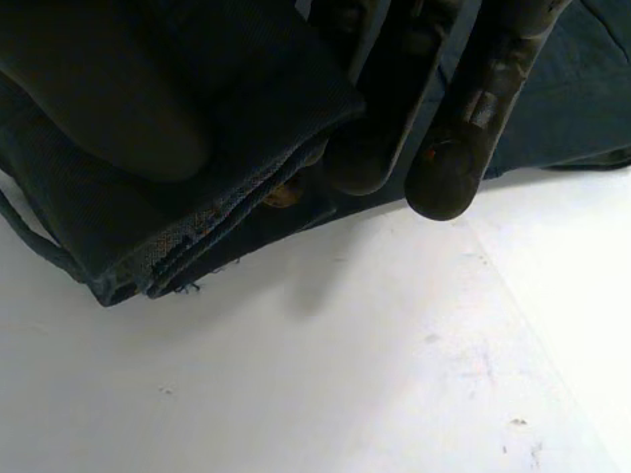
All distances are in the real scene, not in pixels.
direct distance the point at (557, 460)–the point at (135, 375) = 155 millimeters.
the point at (557, 460) distance from viewpoint = 200 millimeters.
the point at (568, 304) distance from lens = 237 millimeters.
the point at (135, 375) distance to camera = 133 millimeters.
depth of the point at (298, 359) = 158 millimeters.
estimated depth of the point at (19, 397) = 118 millimeters.
Distance (the point at (19, 397), the point at (627, 370)) = 238 millimeters.
